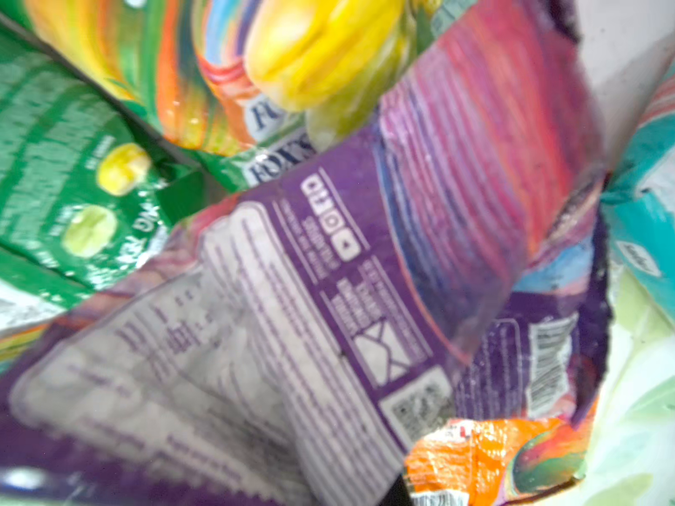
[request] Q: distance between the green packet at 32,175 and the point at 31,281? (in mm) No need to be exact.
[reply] Best guess: 34 mm.
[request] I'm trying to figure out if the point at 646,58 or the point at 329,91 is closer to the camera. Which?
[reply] The nearer one is the point at 329,91.
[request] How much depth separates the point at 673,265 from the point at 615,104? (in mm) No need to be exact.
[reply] Approximately 26 mm.
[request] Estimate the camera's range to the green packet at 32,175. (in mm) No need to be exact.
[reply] 89 mm or so.
